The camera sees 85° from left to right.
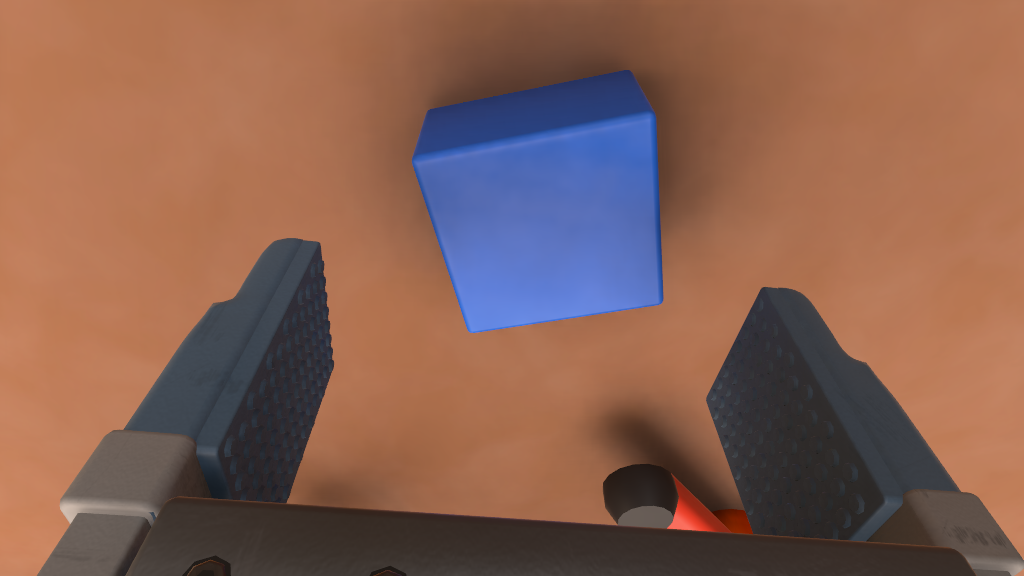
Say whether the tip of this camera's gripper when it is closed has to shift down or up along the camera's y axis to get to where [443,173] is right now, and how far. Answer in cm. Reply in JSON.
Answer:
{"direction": "up", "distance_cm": 3.8}

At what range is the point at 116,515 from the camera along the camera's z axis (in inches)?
2.62

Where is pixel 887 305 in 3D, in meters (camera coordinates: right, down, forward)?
(0.139, 0.007, 0.208)

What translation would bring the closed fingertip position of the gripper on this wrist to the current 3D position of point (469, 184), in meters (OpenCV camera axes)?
(-0.016, -0.035, 0.010)

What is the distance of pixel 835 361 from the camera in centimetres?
10.4

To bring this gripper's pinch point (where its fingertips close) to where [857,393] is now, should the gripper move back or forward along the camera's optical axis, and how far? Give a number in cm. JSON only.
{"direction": "back", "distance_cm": 3.3}

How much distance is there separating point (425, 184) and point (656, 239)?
6.3cm

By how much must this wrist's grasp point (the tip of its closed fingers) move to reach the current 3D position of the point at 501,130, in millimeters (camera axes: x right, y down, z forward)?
(-8, -48, 8)

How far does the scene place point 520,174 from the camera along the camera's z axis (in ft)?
0.456

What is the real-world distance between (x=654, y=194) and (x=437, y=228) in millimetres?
57

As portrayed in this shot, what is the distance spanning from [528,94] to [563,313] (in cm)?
6.3

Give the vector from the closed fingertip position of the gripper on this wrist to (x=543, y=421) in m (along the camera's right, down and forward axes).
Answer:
(0.009, 0.050, 0.117)

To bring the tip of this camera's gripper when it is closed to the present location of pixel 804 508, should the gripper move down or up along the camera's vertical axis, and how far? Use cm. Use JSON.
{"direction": "down", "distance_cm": 3.0}

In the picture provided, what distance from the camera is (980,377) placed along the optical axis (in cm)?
23.2

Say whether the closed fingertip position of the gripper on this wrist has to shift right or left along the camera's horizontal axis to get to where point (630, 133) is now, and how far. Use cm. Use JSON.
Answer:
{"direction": "right", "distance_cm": 2.3}

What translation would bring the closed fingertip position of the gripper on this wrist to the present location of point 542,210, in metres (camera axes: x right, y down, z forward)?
(0.003, -0.030, 0.014)

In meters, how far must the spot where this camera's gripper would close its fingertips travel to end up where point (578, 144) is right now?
0.045

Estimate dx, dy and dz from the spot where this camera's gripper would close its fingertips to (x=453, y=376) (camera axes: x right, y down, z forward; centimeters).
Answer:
(-2.9, 2.7, 9.9)

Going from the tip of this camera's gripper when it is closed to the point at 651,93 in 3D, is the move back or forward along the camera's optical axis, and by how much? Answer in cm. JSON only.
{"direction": "forward", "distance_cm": 2.8}

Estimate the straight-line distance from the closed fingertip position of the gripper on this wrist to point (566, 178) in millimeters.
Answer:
39
